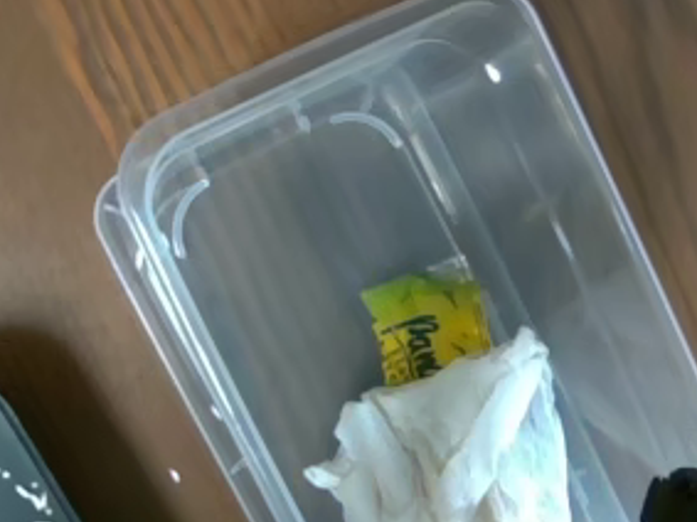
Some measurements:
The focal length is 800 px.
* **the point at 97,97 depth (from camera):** 0.30 metres
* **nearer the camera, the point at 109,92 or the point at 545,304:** the point at 109,92
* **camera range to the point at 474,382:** 0.30 metres
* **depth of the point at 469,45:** 0.35 metres
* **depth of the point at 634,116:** 0.38 metres
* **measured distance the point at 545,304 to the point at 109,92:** 0.21 metres
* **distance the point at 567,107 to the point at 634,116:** 0.04 metres
